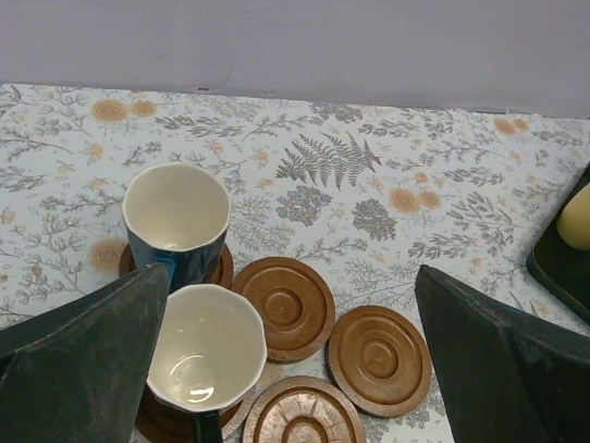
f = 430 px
At what distance from the camera does pixel [413, 255] appear? Round it. Reply in plain English. In camera coordinates, pixel [413, 255] has a depth of 0.51m.
In this picture, how far from the camera is pixel [402, 202]? Round it. Reply in plain English. Relative to the camera, pixel [402, 202] sits at a depth of 0.56m.
Which is nearest the camera out of pixel [209, 249] and pixel [303, 10]? Reply in plain English. When pixel [209, 249] and pixel [303, 10] are compared by distance to the camera, the closer is pixel [209, 249].
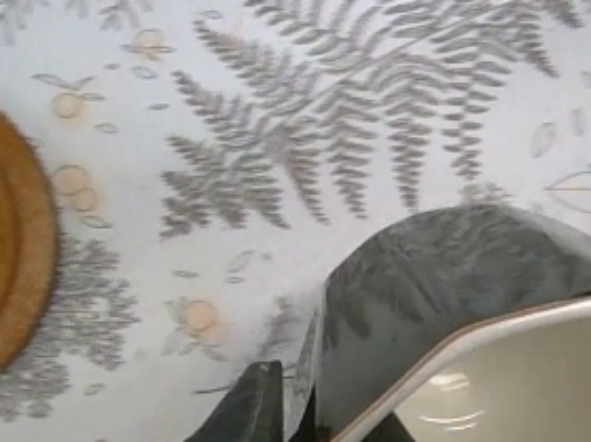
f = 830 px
At what distance from the camera does pixel [369, 438] appear? Round it. Reply in plain English. In camera coordinates, pixel [369, 438] has a depth of 0.11m.
In this picture, how far from the camera is pixel [115, 430]? Round it. Reply in plain English. Relative to the camera, pixel [115, 430] sits at a depth of 0.26m.
Which is nearest the camera out of pixel [66, 64] and pixel [405, 350]? Reply in plain English. When pixel [66, 64] and pixel [405, 350] are compared by distance to the camera, the closer is pixel [405, 350].
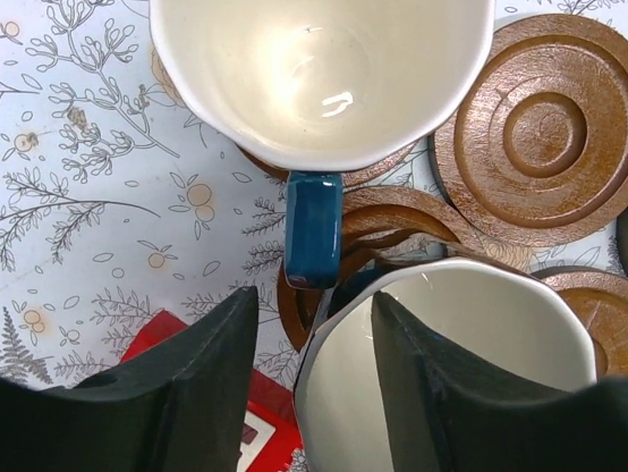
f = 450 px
At what distance from the camera does pixel [11, 75] appear? Round it. Reply in plain English. In camera coordinates, pixel [11, 75] has a depth of 0.22m.
In this picture, how far from the camera is pixel [209, 268]? Round it. Reply in plain English. Relative to the camera, pixel [209, 268] sits at a depth of 0.24m.
Which is nearest the camera out of pixel [294, 79] and pixel [455, 334]? Reply in plain English. When pixel [294, 79] and pixel [455, 334] are compared by distance to the camera, the closer is pixel [455, 334].
